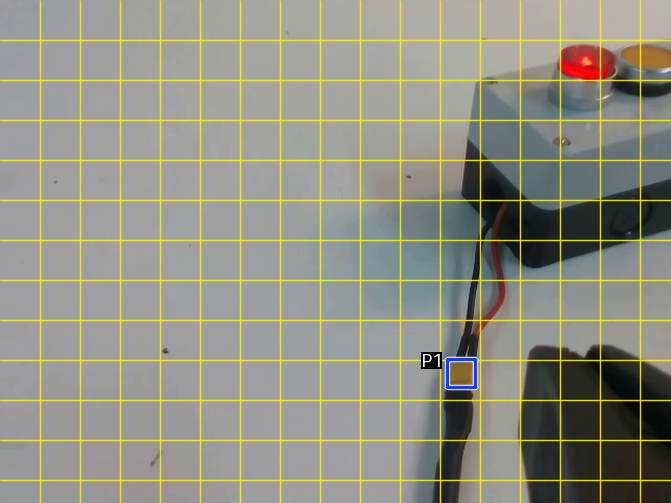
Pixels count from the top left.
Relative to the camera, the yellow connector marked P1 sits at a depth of 256 mm.
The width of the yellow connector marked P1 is 11 mm.
